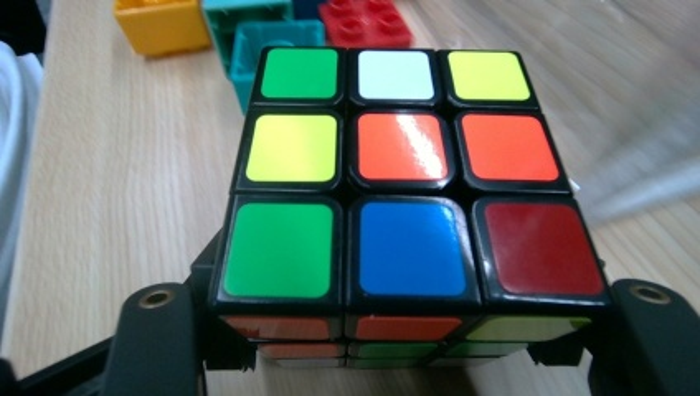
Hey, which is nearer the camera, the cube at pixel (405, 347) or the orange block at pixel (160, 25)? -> The cube.
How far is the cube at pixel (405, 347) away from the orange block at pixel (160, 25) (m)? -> About 0.15 metres.
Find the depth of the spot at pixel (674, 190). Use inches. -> About 5 inches.
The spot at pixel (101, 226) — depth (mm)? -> About 116 millimetres.
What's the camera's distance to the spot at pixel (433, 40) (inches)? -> About 7 inches.
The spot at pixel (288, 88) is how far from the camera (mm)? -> About 66 millimetres.
